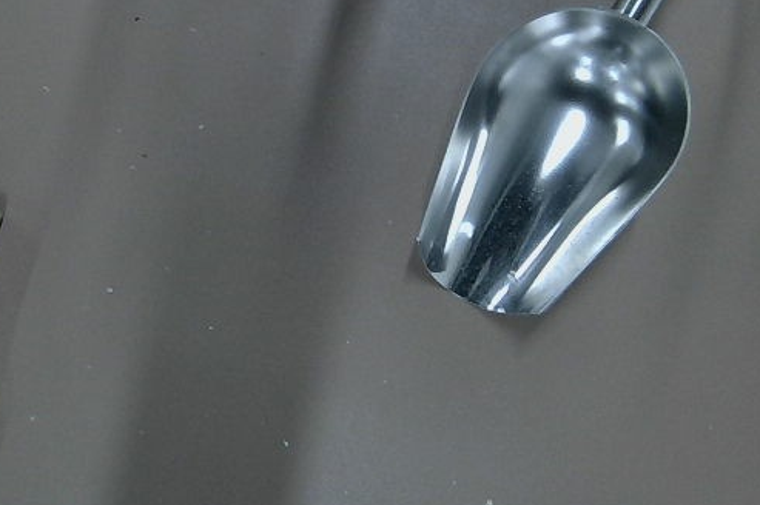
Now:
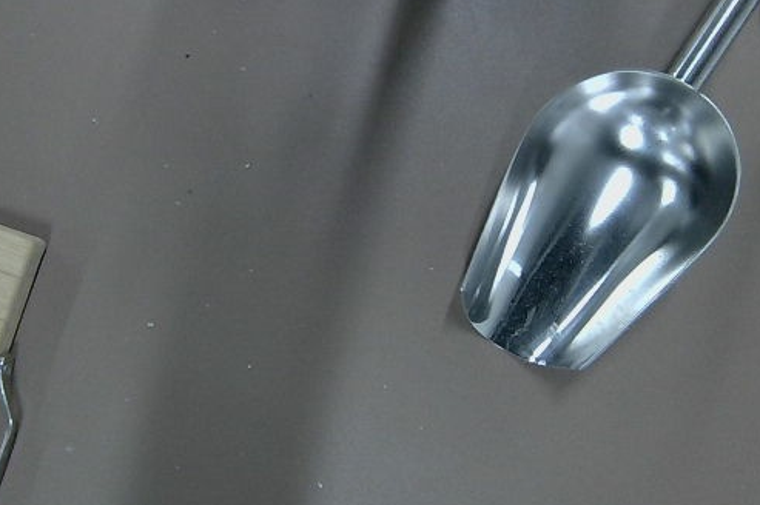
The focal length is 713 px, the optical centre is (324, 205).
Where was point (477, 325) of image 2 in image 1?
[437, 277]
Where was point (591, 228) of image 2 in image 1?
[546, 172]
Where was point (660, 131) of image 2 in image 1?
[611, 71]
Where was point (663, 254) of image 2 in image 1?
[619, 194]
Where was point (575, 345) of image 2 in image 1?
[534, 291]
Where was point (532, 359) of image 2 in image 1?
[491, 307]
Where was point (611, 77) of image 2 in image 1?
[559, 17]
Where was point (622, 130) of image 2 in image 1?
[573, 71]
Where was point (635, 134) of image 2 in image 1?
[587, 75]
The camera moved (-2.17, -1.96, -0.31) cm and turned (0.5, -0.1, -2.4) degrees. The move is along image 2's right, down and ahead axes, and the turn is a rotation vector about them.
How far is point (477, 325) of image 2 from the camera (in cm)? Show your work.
Same point in image 1: (437, 277)
Lens distortion: small
With the camera's turn undone = (437, 277) rotated by (-0.5, 0.1, 2.4) degrees = (435, 288)
Shift in x = 435 - 477 = -42 px
Pixels from centre = 435 - 324 = 111 px
Depth = (focal length · move right - pixels from centre · move ahead) / shift = (713 · (-2.17) - 111 · (-0.31)) / (-42) = (-1547.21 - (-34.41)) / (-42) = -1512.8 / (-42) = 36.0 cm
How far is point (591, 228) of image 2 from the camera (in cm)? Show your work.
Same point in image 1: (546, 172)
Lens distortion: small
With the camera's turn undone = (546, 172) rotated by (-0.5, 0.1, 2.4) degrees = (548, 188)
Shift in x = 548 - 591 = -43 px
Pixels from centre = 548 - 324 = 224 px
Depth = (focal length · move right - pixels from centre · move ahead) / shift = (713 · (-2.17) - 224 · (-0.31)) / (-43) = (-1547.21 - (-69.44)) / (-43) = -1477.77 / (-43) = 34.4 cm
